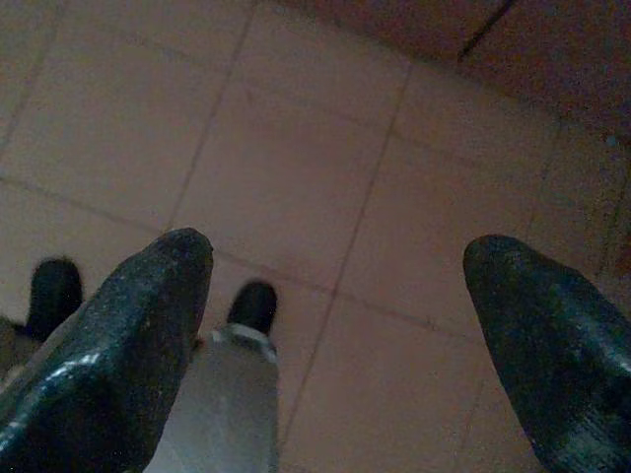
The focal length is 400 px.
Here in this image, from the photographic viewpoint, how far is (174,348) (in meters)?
0.074

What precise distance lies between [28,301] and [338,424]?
54.1 cm

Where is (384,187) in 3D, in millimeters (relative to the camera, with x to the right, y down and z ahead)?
(118, -77, 687)

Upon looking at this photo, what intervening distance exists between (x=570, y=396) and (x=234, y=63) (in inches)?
28.21

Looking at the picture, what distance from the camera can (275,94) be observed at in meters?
0.681

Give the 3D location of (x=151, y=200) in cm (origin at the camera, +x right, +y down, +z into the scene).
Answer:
(-27.3, -5.2, 65.4)

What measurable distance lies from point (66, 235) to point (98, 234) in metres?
0.050

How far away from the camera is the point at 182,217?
0.657m

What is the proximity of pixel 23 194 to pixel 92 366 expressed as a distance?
739 millimetres

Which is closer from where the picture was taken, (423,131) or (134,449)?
(134,449)

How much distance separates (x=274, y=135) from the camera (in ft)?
2.221

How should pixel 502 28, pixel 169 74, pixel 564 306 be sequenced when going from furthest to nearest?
1. pixel 169 74
2. pixel 502 28
3. pixel 564 306

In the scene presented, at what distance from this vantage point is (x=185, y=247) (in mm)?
83

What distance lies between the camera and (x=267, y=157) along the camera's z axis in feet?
2.211

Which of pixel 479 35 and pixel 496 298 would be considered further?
pixel 479 35

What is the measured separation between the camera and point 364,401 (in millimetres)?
661

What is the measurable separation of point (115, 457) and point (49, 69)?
2.573 ft

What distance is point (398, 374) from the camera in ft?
2.190

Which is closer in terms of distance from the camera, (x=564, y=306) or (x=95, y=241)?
(x=564, y=306)

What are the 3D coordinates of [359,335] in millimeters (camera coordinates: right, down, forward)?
(73, 175, 668)

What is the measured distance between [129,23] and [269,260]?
47.0cm

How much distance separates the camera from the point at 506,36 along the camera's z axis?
1.823 feet

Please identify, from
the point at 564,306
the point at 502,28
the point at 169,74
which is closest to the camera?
the point at 564,306
